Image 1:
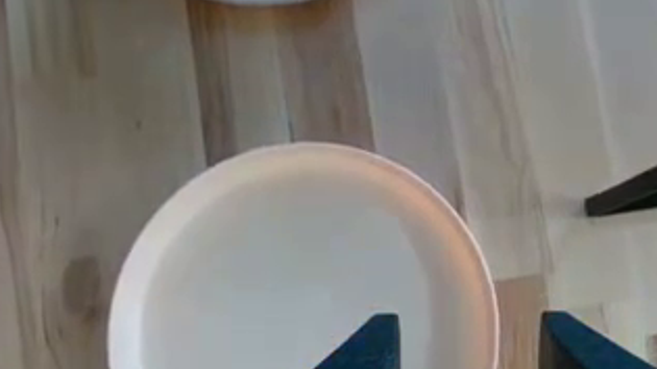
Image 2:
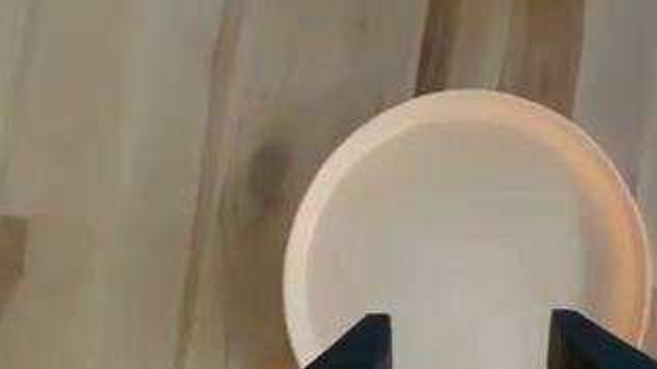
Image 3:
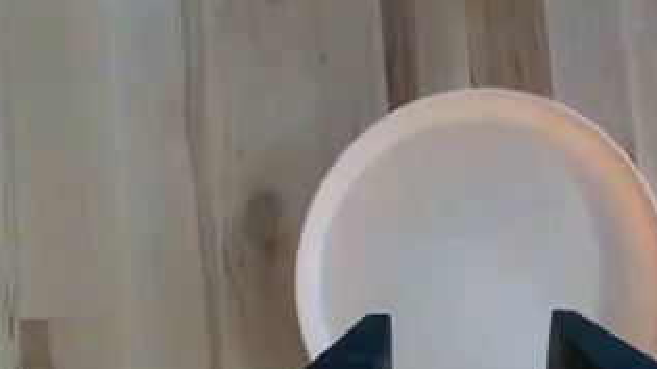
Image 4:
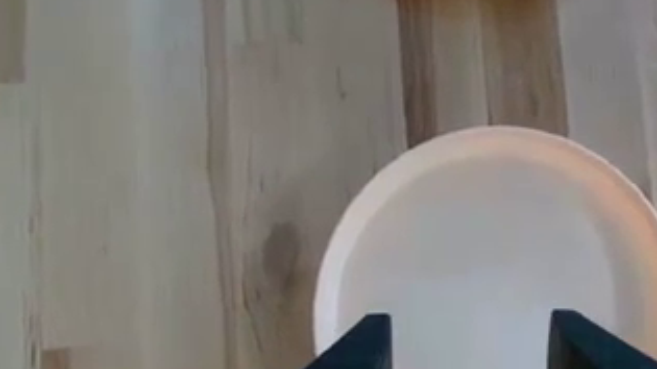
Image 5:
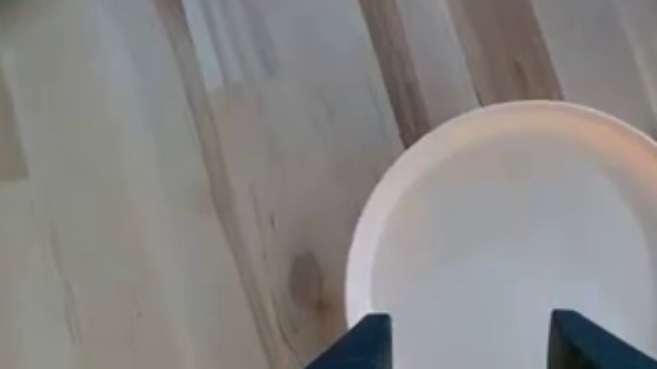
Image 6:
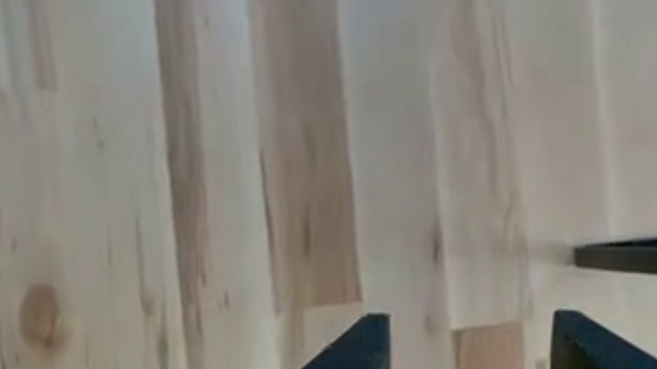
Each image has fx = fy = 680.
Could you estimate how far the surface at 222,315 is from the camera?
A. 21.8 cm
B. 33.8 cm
B

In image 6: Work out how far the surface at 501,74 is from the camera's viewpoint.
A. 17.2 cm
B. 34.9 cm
B

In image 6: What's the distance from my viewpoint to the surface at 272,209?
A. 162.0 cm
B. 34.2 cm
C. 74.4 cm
B

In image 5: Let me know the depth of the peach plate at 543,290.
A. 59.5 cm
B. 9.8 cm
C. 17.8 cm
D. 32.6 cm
D

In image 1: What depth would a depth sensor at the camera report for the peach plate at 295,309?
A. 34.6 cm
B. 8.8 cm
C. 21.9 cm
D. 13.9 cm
A

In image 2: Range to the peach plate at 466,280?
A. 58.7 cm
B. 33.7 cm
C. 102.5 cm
B

